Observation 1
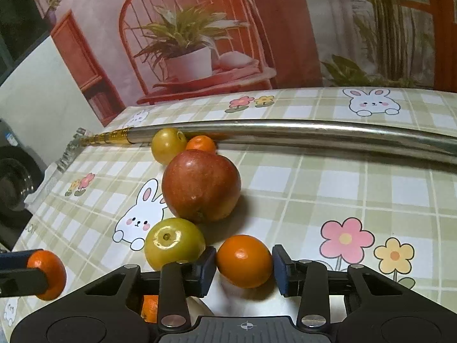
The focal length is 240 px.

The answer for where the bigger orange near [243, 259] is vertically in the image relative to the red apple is down.
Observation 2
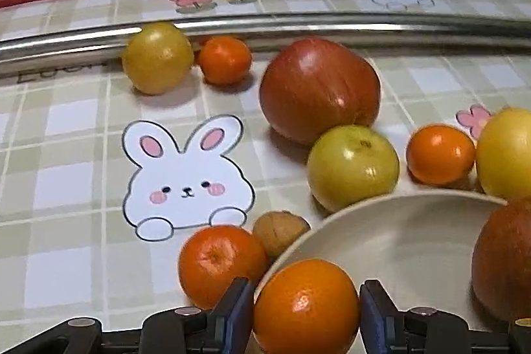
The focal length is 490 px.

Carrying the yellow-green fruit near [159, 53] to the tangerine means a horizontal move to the right in the frame.
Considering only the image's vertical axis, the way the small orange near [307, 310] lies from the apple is down.
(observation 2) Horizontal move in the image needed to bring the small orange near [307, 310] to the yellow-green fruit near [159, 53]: left.
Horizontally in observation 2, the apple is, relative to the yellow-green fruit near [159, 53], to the right.
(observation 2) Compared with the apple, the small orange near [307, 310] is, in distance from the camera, closer.
